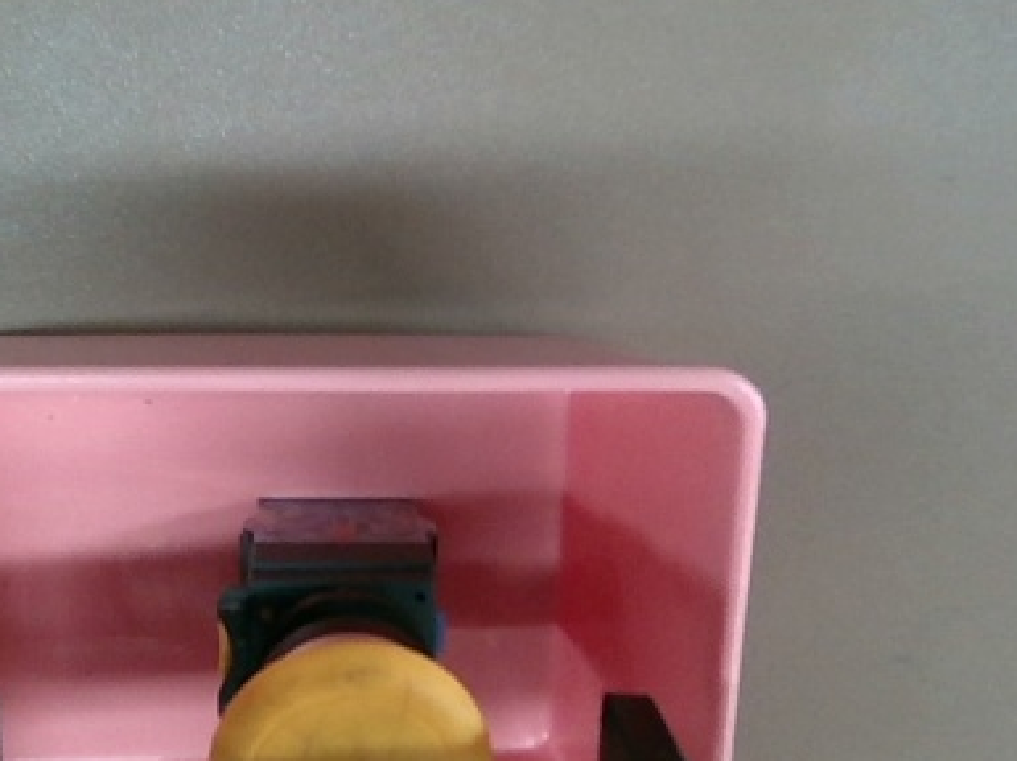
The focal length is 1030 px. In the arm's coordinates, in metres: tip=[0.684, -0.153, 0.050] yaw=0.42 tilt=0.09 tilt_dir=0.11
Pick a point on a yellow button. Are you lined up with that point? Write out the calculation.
Yellow button: pixel (350, 754)
Spot straight below the gripper: (309, 719)
Error right in the picture ~ 0.004 m
Error up in the picture ~ 0.010 m (measured parallel to the ground, though from here the point appears below the landing spot)
Picture right, in the arm's axes = (cos(yaw), sin(yaw)) = (cos(0.42), sin(0.42)) = (0.913, 0.408)
Picture up, in the arm's axes = (-sin(yaw), cos(yaw)) = (-0.408, 0.913)
Move = error right * picture right + error up * picture up = 0.004 * (0.913, 0.408) + 0.010 * (-0.408, 0.913) = (0.000, 0.011) m
New position = tip + move = (0.684, -0.153) + (0.000, 0.011) = (0.684, -0.142) m
Length of the move = sqrt(0.000**2 + 0.011**2) = 0.011 m
Lined up (within 0.02 m)? 0.011 < 0.02, so yes
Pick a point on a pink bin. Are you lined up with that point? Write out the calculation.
Pink bin: pixel (9, 513)
Spot straight below the gripper: (309, 719)
Error right in the picture ~ -0.059 m
Error up in the picture ~ 0.021 m
Picture right, in the arm's axes = (cos(yaw), sin(yaw)) = (cos(0.42), sin(0.42)) = (0.913, 0.408)
Picture up, in the arm's axes = (-sin(yaw), cos(yaw)) = (-0.408, 0.913)
Move = error right * picture right + error up * picture up = -0.059 * (0.913, 0.408) + 0.021 * (-0.408, 0.913) = (-0.062, -0.005) m
New position = tip + move = (0.684, -0.153) + (-0.062, -0.005) = (0.622, -0.158) m
Length of the move = sqrt((-0.062)**2 + (-0.005)**2) = 0.062 m
Lined up (within 0.02 m)? 0.062 >= 0.02, so no
